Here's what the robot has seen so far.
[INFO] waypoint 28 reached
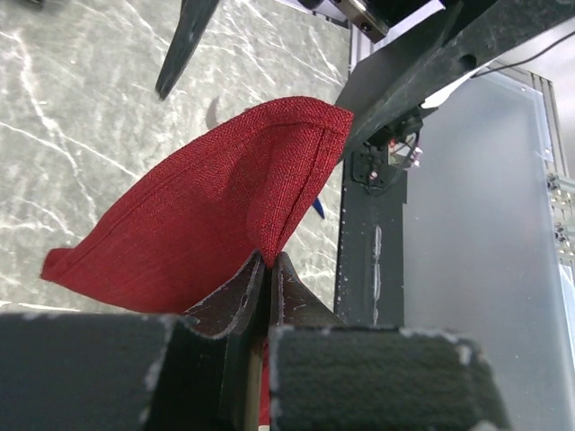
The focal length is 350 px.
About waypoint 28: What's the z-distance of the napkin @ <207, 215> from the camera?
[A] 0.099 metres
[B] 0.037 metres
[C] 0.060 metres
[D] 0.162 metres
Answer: D
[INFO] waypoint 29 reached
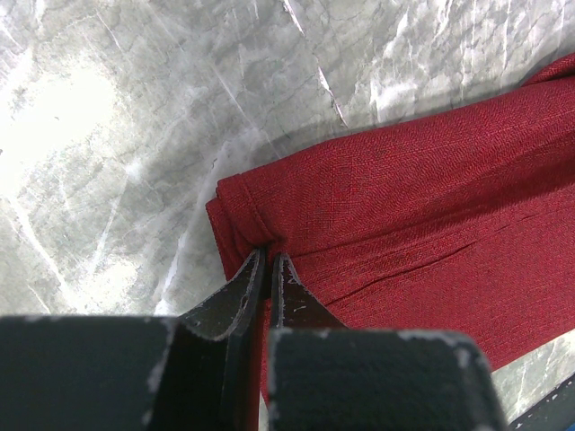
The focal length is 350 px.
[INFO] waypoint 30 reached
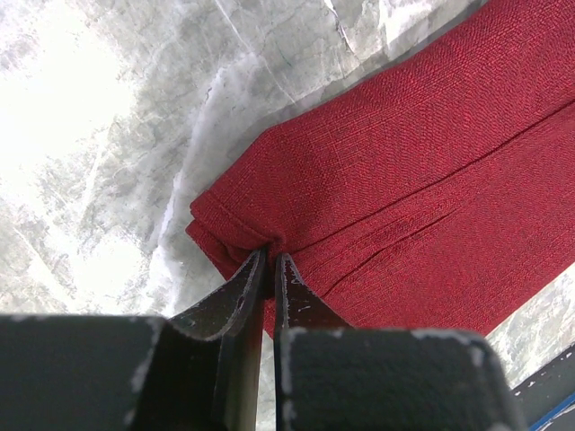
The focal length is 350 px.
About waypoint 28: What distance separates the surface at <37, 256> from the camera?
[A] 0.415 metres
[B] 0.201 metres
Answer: A
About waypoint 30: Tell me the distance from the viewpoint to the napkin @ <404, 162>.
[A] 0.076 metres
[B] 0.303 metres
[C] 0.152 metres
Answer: C
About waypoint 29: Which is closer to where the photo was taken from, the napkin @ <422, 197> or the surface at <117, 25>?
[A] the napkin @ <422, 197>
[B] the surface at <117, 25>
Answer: B
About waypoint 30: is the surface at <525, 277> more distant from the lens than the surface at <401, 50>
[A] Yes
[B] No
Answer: A
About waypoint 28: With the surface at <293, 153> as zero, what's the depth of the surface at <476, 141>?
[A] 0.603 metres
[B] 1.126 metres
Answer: A
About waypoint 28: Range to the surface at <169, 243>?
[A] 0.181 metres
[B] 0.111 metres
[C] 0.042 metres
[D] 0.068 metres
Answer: A
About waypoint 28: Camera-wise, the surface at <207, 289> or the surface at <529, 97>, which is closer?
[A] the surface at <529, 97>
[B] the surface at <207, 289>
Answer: B
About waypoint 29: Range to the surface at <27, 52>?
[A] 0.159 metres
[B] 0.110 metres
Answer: B
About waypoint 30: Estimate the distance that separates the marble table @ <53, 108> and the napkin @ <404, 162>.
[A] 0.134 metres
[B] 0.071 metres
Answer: A
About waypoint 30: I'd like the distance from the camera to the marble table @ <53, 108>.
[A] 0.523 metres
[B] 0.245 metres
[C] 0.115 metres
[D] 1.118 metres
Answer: C
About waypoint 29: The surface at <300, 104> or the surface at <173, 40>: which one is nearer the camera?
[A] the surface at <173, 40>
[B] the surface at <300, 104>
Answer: A
